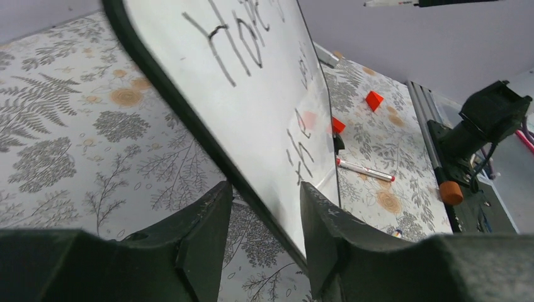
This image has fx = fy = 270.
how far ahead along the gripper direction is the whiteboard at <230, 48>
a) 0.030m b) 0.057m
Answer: b)
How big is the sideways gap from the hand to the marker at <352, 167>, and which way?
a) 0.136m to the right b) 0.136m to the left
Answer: a)
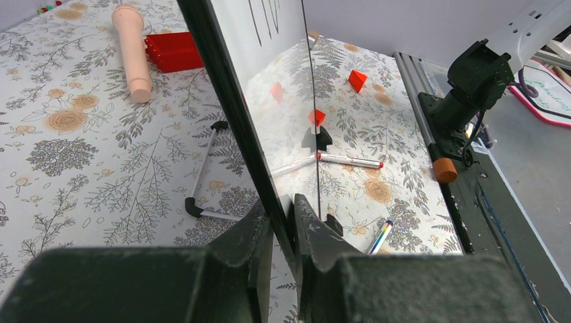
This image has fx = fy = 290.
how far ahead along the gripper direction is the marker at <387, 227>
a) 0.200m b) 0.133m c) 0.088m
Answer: c)
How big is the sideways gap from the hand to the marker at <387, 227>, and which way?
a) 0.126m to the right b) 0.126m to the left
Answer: a)
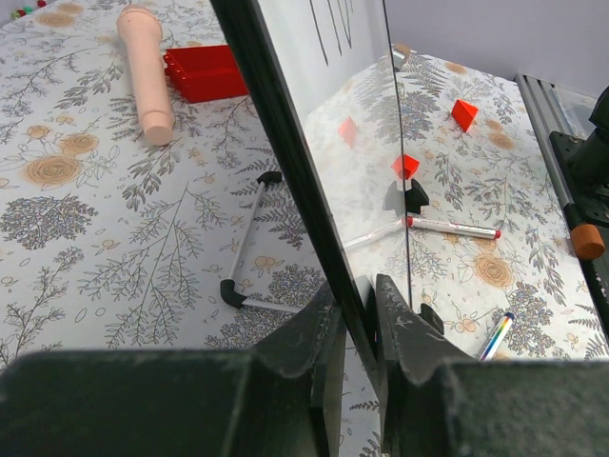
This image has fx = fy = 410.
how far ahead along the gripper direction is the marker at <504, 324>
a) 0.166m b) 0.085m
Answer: b)
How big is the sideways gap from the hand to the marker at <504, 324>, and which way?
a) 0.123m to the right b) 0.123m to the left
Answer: a)
